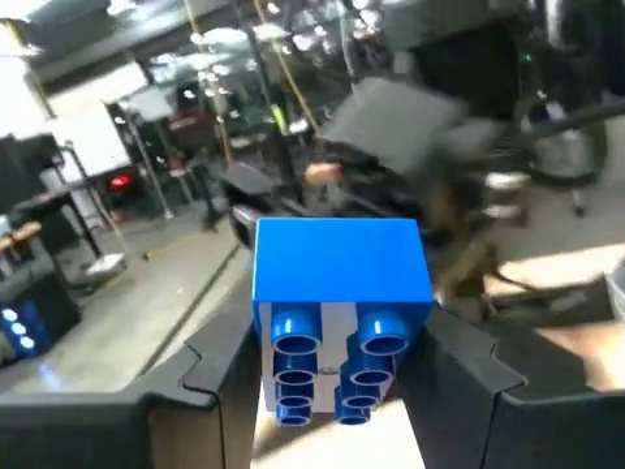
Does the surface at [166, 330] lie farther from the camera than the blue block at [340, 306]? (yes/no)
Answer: yes
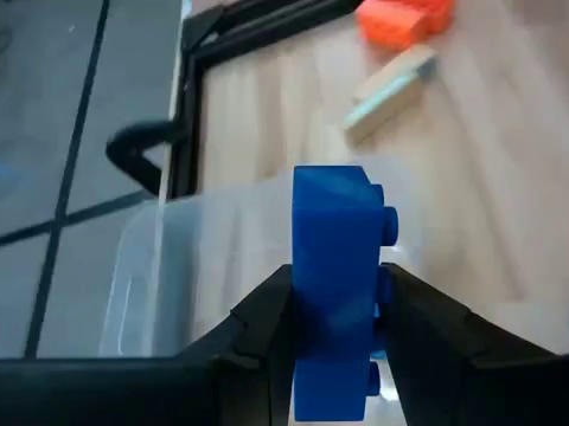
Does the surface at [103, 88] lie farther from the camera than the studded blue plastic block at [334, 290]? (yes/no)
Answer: yes
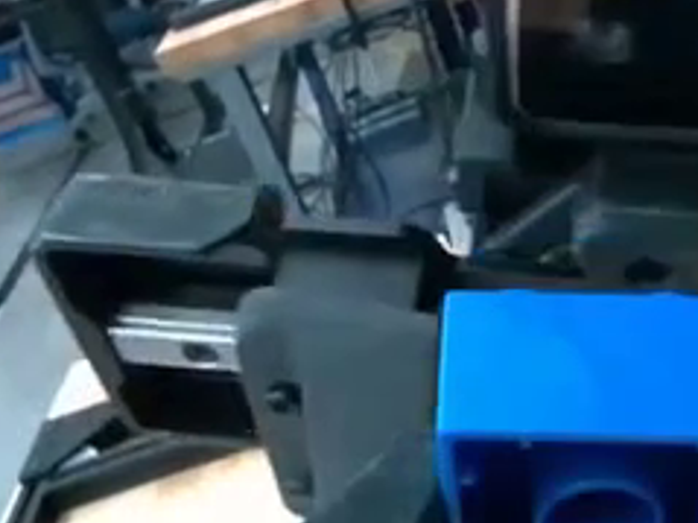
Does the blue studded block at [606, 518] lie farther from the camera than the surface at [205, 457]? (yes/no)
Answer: no
